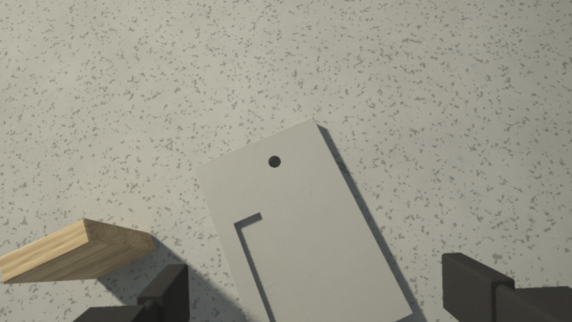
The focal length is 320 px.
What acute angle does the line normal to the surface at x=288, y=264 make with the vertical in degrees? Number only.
0
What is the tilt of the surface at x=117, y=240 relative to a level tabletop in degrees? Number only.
90
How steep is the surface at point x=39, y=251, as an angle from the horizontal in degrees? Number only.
0
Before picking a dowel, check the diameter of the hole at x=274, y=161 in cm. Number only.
0.9
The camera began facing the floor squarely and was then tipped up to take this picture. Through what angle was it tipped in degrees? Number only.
18
